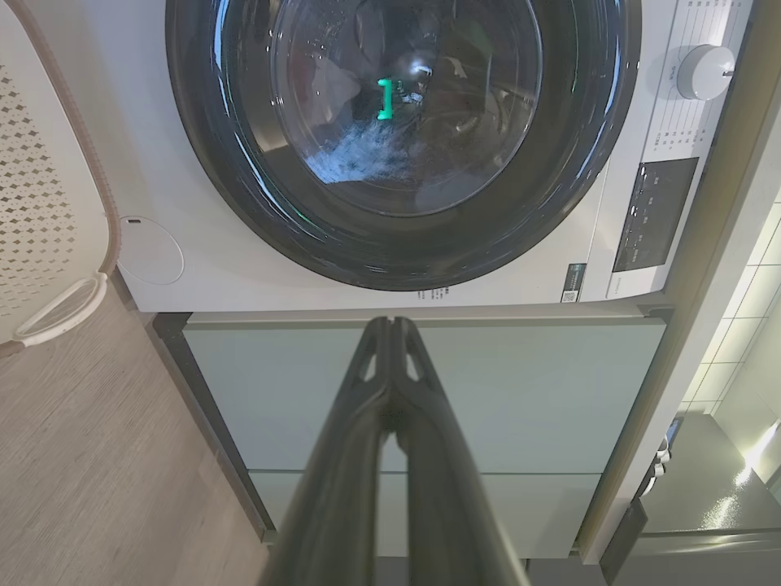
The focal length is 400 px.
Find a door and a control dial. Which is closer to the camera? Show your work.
Door: pixel (405, 253), depth ~ 51.6 cm
Control dial: pixel (703, 72), depth ~ 42.9 cm
Depths: 42.9 < 51.6
Closer to the camera: control dial
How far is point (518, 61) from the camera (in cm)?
42.8
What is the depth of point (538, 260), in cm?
53.7
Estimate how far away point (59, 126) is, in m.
0.390
